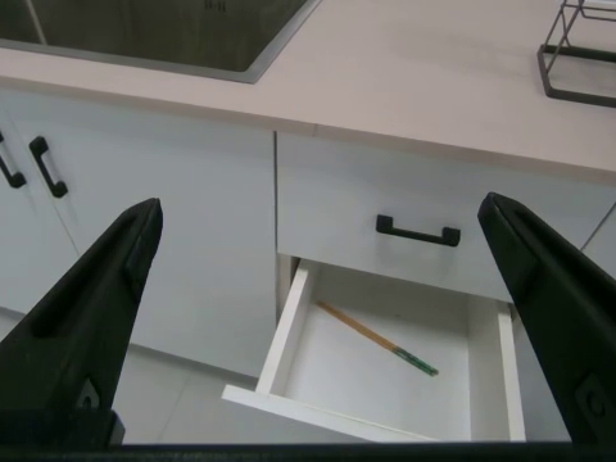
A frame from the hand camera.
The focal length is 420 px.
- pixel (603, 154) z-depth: 17.0 inches.
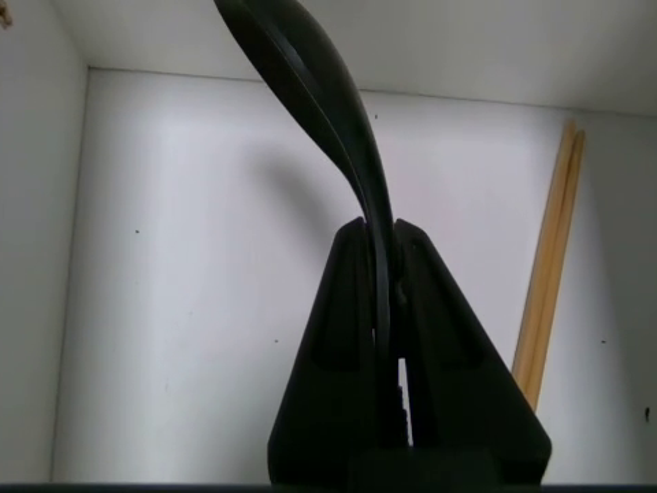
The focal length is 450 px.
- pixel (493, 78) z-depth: 7.9 inches.
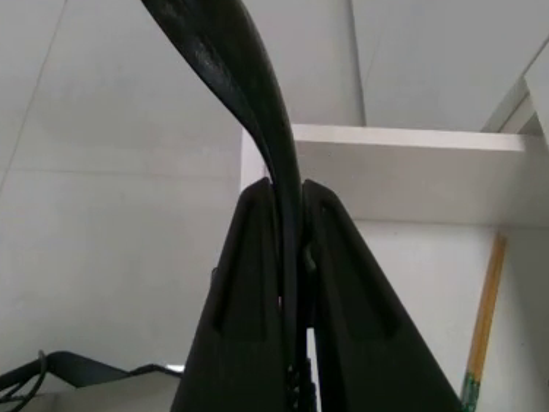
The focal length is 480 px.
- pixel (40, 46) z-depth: 45.0 inches.
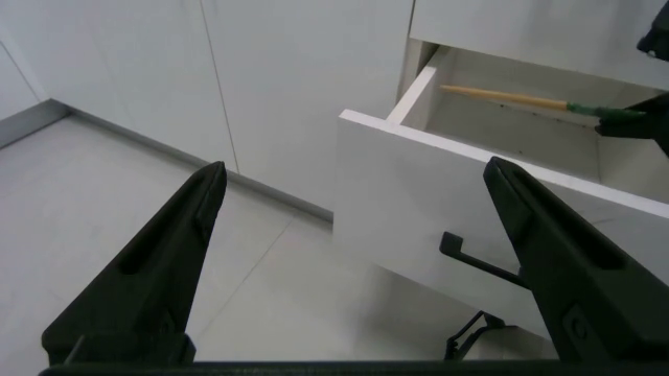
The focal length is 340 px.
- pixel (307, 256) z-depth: 32.0 inches.
